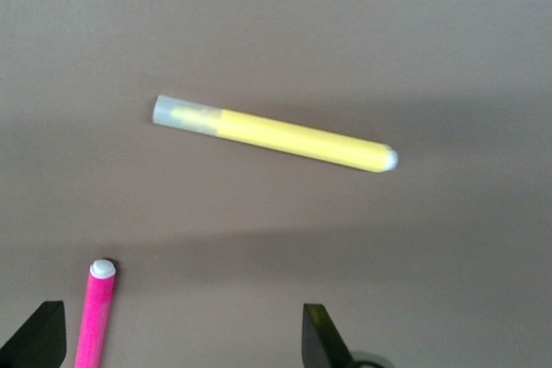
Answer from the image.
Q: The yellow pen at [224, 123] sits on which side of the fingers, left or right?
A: right
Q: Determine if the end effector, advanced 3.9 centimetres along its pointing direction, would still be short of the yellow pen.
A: yes
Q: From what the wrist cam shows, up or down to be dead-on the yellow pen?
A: up
